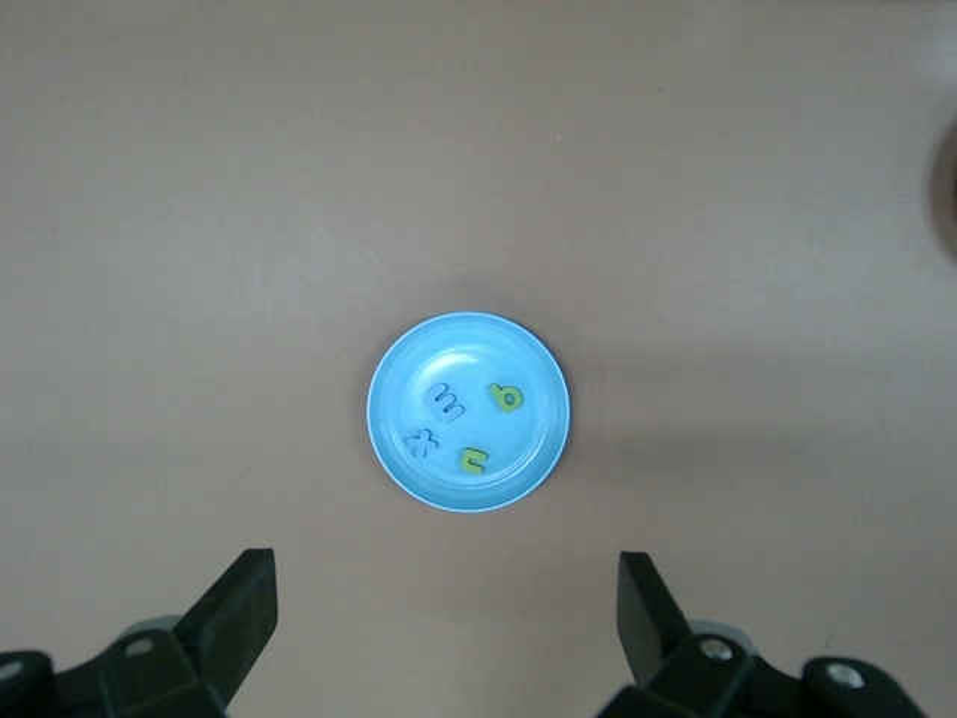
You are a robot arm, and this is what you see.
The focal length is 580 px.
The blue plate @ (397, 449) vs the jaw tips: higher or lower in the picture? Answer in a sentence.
In the picture, the blue plate @ (397, 449) appears higher than the jaw tips.
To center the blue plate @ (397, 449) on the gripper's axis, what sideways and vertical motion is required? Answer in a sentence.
Go 7.8 cm left and 6.1 cm down.
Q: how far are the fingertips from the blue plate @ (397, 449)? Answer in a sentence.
I estimate 43.4 cm.
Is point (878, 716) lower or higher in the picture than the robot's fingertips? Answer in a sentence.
Point (878, 716) is lower in the picture.
